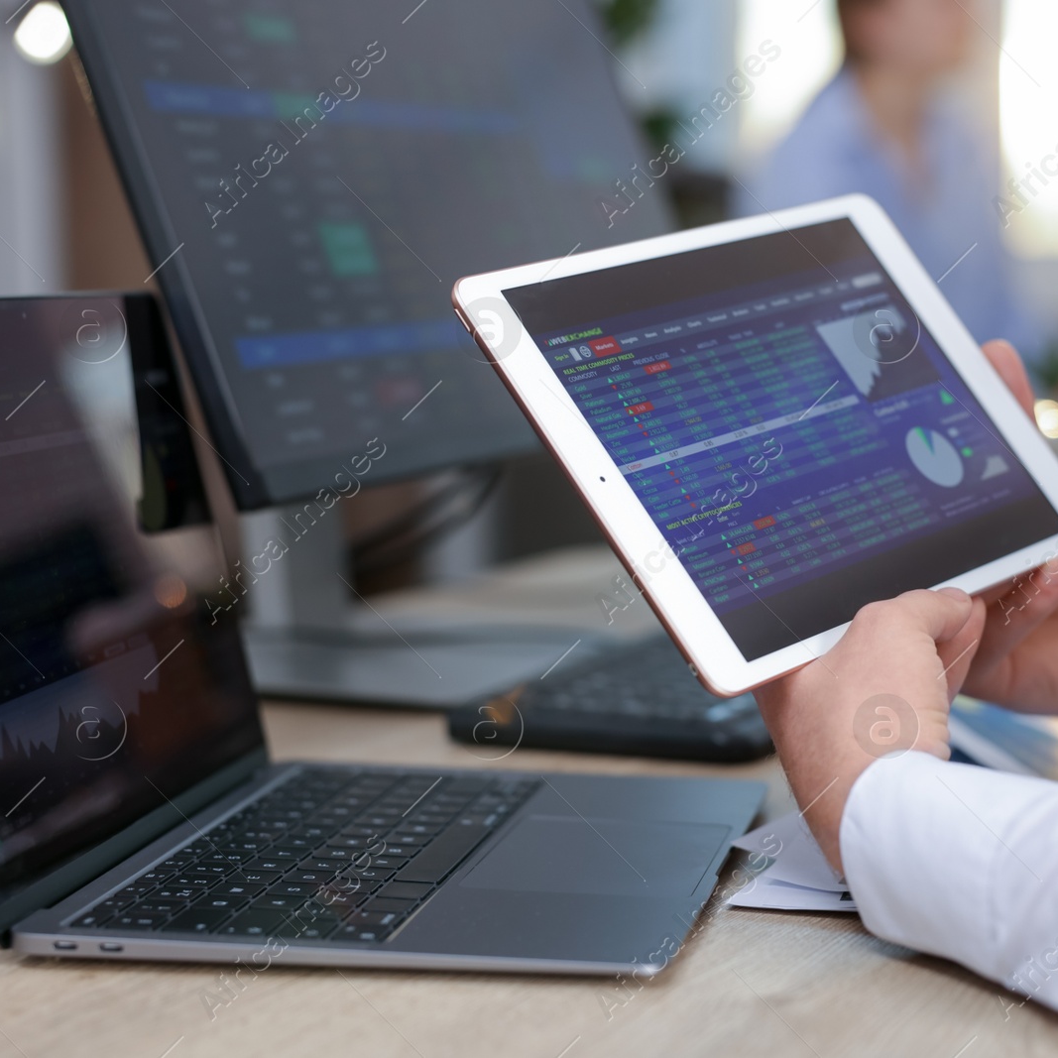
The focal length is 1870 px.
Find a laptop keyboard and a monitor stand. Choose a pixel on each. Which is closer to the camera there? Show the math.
Laptop keyboard: pixel (317, 857), depth ≈ 69.0 cm
Monitor stand: pixel (373, 632), depth ≈ 110.0 cm
Depths: 69.0 < 110.0
Answer: laptop keyboard
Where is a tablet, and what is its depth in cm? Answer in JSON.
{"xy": [775, 428], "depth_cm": 74.6}
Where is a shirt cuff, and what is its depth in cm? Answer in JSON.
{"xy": [934, 852], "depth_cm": 62.7}
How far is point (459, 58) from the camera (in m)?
1.046
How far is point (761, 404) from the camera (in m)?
0.747
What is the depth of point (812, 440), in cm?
75.4
